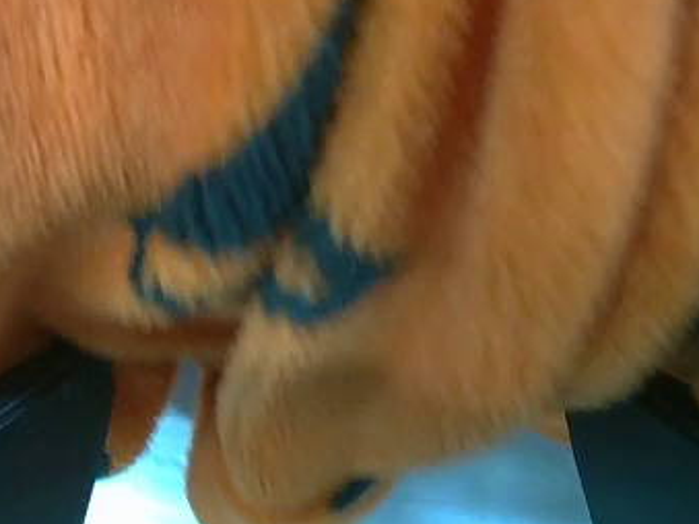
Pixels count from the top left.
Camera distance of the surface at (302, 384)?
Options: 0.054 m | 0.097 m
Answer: 0.097 m
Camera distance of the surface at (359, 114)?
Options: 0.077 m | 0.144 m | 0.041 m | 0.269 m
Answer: 0.077 m
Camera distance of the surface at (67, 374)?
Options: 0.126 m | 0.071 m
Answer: 0.126 m
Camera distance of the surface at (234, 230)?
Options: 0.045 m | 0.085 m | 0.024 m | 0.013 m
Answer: 0.085 m
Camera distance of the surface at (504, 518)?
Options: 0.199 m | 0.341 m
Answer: 0.199 m
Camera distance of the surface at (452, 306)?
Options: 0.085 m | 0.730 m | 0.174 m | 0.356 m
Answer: 0.085 m
